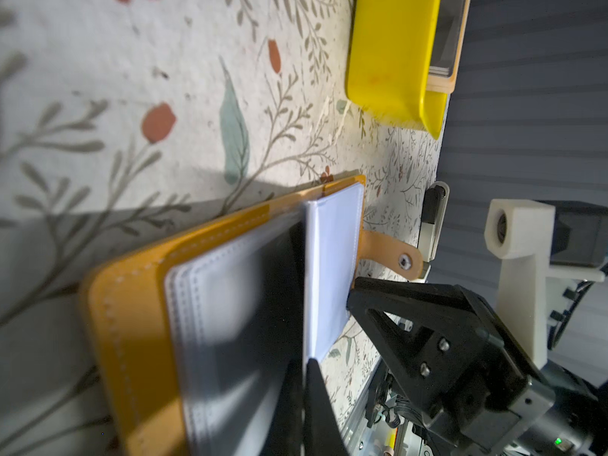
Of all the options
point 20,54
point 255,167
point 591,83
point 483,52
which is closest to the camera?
point 20,54

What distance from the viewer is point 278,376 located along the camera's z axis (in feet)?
0.354

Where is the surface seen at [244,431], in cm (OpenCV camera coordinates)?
(-2.2, 6.8, 9.2)

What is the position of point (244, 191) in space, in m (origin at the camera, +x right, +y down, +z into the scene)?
(-0.021, -0.012, 0.087)

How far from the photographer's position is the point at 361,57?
12.2 cm

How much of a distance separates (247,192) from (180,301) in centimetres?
4.1

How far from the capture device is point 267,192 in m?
0.098

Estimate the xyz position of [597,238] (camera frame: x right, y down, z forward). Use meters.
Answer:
(0.149, 0.005, 0.132)

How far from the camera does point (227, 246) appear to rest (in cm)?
7.2

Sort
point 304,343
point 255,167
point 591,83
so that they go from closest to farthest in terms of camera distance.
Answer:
point 255,167
point 304,343
point 591,83

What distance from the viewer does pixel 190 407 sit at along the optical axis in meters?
0.068

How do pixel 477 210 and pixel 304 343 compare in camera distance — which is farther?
pixel 477 210

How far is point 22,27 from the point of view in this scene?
40mm

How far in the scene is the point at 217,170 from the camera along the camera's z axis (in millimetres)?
77

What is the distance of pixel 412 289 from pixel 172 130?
0.181m

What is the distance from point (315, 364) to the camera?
8.8cm

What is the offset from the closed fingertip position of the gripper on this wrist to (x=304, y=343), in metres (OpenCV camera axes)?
(0.002, -0.002, 0.023)

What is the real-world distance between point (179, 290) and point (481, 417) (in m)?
0.172

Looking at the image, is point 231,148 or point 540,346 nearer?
point 231,148

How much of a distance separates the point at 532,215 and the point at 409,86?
97mm

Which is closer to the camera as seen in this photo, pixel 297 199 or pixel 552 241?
pixel 297 199

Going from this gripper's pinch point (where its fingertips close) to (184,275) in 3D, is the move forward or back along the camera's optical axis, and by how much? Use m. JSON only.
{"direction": "back", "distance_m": 0.034}

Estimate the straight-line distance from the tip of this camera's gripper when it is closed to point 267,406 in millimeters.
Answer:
23

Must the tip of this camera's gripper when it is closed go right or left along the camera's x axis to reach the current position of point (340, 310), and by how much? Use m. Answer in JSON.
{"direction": "right", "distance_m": 0.025}

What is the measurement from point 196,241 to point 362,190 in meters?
0.119

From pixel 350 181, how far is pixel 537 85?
24.88 inches

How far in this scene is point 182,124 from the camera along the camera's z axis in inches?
2.55
